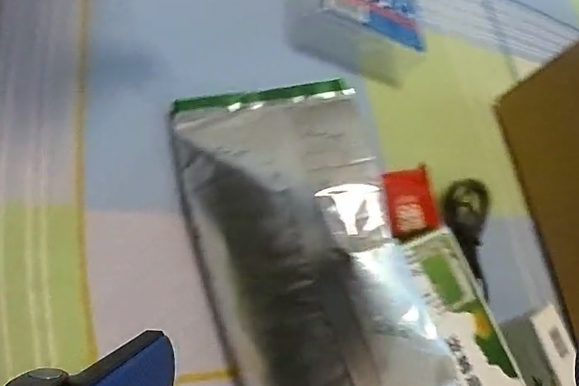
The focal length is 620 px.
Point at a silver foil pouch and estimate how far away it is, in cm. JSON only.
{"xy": [342, 361], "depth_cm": 22.0}
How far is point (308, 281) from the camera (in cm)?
22.6
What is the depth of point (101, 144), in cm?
24.6
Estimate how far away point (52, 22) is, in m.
0.252
